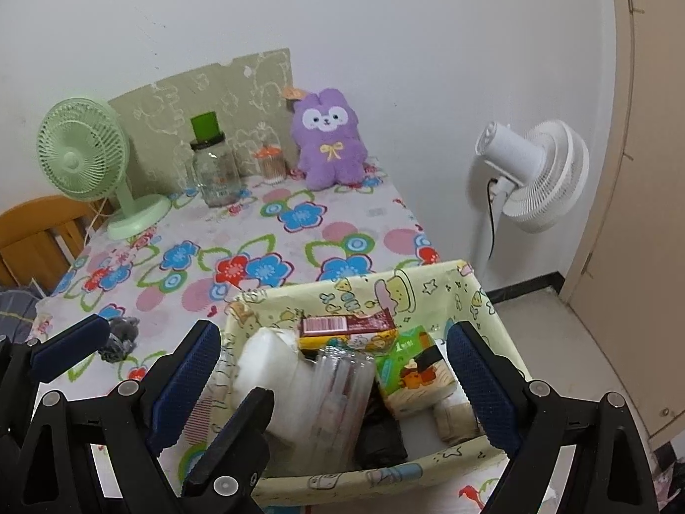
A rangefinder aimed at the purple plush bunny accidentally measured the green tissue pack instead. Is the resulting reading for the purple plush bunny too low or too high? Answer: too low
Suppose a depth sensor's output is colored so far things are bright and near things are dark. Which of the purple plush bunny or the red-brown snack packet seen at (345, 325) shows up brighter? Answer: the purple plush bunny
